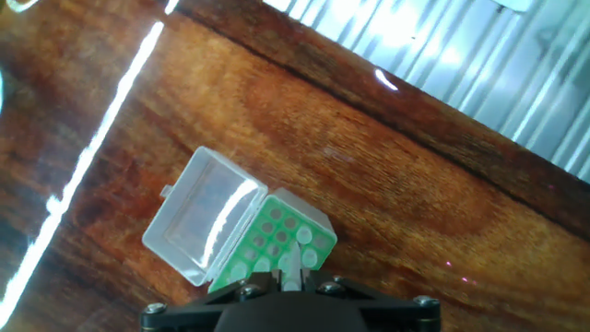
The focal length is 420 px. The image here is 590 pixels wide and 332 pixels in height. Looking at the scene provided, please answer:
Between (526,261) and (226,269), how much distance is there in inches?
15.61

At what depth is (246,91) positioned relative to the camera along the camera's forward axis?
56.2 cm

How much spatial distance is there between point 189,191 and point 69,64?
25.6cm

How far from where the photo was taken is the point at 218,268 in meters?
0.44

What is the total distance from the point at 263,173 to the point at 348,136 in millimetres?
127

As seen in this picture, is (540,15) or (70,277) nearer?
(540,15)

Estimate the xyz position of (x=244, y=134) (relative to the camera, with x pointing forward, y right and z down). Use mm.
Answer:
(565, -72, -38)

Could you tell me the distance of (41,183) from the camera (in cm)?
58.2

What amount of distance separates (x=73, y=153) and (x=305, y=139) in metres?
0.32

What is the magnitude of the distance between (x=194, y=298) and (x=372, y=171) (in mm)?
302

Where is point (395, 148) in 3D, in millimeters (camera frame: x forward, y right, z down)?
(555, 131, -18)

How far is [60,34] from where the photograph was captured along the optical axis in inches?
22.44

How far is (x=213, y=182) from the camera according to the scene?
0.55 metres

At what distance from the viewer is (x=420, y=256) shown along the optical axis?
561 mm

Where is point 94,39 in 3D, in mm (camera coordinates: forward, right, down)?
(568, -276, -167)

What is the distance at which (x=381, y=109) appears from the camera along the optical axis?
553 mm

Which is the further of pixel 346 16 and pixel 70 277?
pixel 70 277

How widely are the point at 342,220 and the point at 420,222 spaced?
104mm

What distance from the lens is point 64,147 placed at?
57.8cm

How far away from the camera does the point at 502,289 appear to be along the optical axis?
1.827 ft
